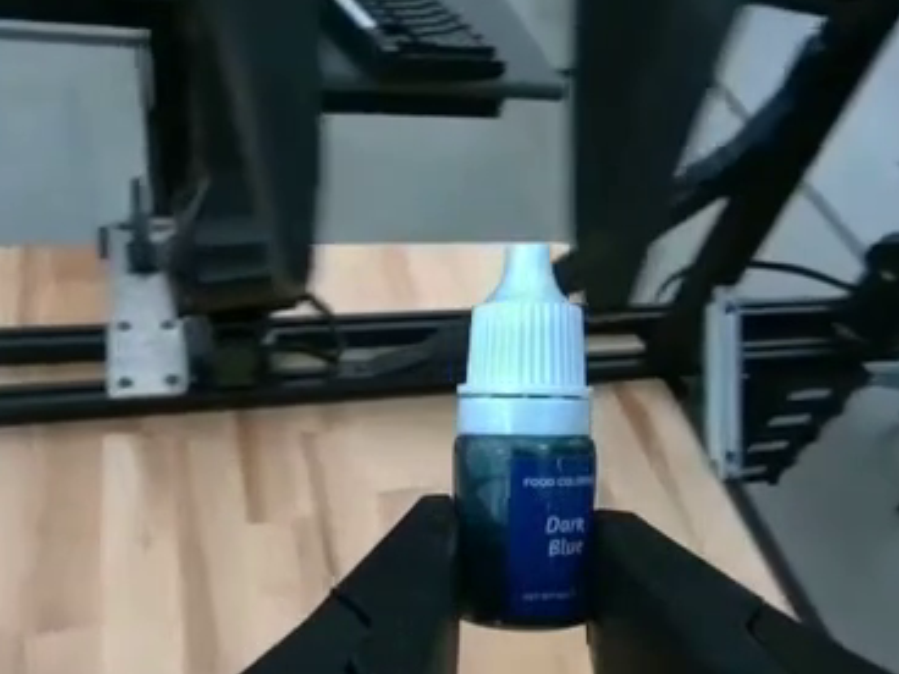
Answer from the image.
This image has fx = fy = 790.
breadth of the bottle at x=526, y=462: 1.6 centimetres
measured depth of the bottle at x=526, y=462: 9.6 centimetres
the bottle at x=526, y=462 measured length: 4.9 centimetres
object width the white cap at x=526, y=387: 1.5 centimetres
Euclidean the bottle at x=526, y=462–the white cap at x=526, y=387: 0.9 centimetres
